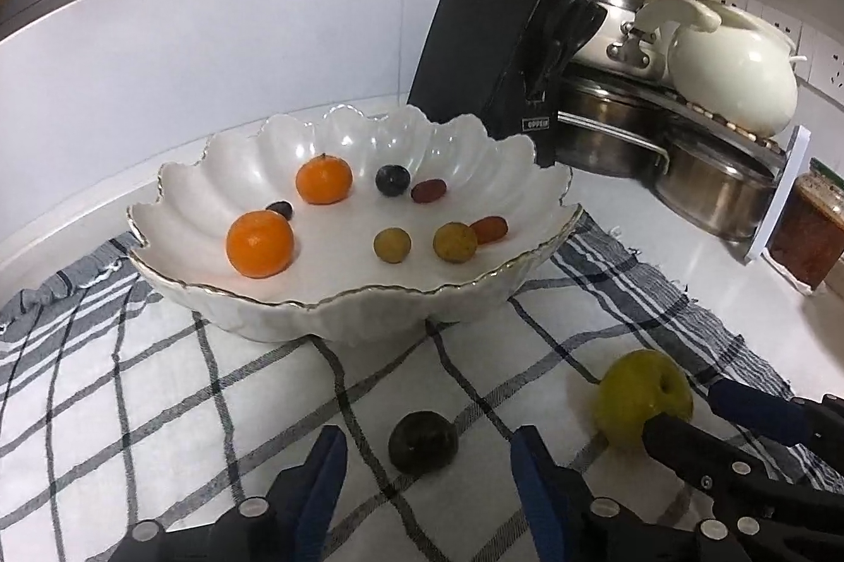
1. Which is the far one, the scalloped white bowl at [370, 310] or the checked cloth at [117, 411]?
checked cloth
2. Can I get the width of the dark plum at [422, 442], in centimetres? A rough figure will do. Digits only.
3
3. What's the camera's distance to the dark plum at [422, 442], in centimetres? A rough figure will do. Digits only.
15
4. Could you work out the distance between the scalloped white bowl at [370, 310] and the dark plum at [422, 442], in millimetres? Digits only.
55
